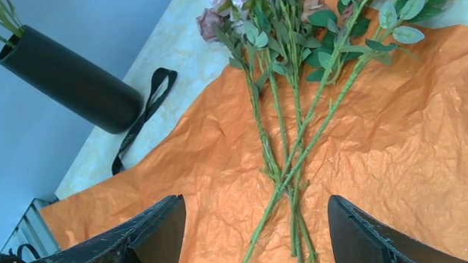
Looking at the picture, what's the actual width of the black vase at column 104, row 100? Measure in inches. It's about 3.3 inches across.
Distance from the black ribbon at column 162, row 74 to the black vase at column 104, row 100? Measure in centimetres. I get 11.2 centimetres.
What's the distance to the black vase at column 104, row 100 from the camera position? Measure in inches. It's 22.6 inches away.
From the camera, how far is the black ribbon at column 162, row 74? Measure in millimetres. Maybe 603 millimetres.
